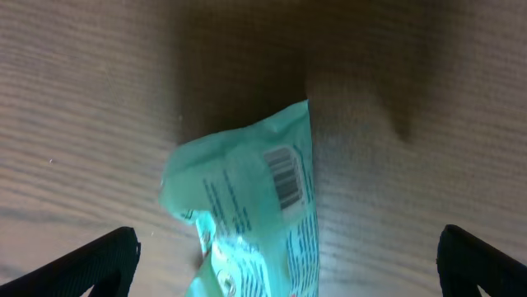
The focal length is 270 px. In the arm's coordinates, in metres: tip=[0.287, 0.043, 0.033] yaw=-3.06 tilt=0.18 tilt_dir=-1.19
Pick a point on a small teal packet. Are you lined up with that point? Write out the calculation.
Small teal packet: at (236, 182)
Where the gripper would land: (263, 237)
Gap right in the image ≈ -0.010 m
Gap up in the image ≈ 0.020 m
Image right, in the arm's axes = (cos(yaw), sin(yaw)) = (cos(-3.06), sin(-3.06)) = (-0.997, -0.082)
Image up, in the arm's axes = (-sin(yaw), cos(yaw)) = (0.082, -0.997)
Move = gap right * image right + gap up * image up = -0.010 * (-0.997, -0.082) + 0.020 * (0.082, -0.997) = (0.012, -0.019) m
Target = tip + move = (0.287, 0.043) + (0.012, -0.019) = (0.299, 0.024) m
Length of the move = sqrt(0.012^2 + (-0.019)^2) = 0.022 m
Lined up (within 0.02 m)? 0.022 >= 0.02, so no
